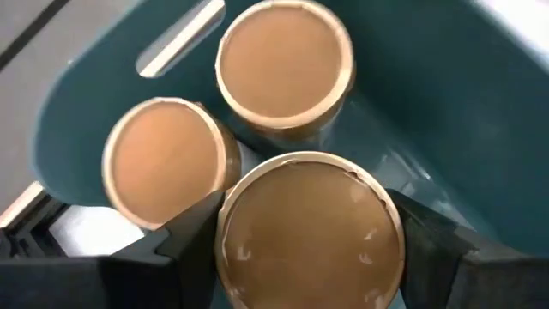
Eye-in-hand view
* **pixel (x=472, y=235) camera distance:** 2.7 in
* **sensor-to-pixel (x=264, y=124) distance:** 4.5 in
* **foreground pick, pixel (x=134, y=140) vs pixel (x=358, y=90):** pixel (x=134, y=140)
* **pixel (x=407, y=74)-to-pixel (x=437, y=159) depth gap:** 1.3 in
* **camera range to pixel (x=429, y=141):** 7.4 in
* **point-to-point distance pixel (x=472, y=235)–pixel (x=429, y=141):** 5.2 in
